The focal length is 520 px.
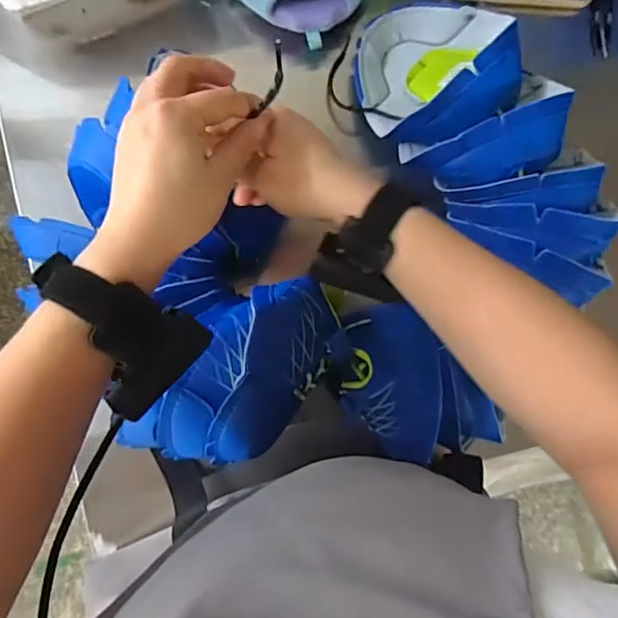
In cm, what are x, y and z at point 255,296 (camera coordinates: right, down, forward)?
(-4.0, -0.9, 38.5)

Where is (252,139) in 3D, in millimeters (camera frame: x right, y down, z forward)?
(-34, -100, 307)

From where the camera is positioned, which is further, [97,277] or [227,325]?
[227,325]

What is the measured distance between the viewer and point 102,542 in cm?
51.5

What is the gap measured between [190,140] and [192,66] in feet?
0.213

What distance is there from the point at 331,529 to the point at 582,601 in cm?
9.5

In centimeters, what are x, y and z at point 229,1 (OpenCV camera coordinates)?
(-8.5, -32.8, 55.7)

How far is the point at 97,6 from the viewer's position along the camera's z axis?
21.56 inches

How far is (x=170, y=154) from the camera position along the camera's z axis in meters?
0.265

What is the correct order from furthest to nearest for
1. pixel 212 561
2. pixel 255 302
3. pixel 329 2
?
pixel 329 2 > pixel 255 302 > pixel 212 561

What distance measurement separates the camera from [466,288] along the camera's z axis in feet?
0.956

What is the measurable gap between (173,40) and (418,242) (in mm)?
442

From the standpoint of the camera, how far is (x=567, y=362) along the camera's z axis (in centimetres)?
26.8

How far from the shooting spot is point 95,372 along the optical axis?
266 millimetres

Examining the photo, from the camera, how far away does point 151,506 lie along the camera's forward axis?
56.2 cm

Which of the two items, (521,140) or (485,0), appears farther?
(485,0)

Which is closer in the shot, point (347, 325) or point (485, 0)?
point (347, 325)

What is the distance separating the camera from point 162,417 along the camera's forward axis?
1.281 feet

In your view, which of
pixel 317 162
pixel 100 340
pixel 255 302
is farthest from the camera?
pixel 255 302

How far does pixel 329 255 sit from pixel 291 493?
0.551 feet

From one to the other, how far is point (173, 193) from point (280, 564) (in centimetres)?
18.2

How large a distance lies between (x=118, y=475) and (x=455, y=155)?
46.5 cm

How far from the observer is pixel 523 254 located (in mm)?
440
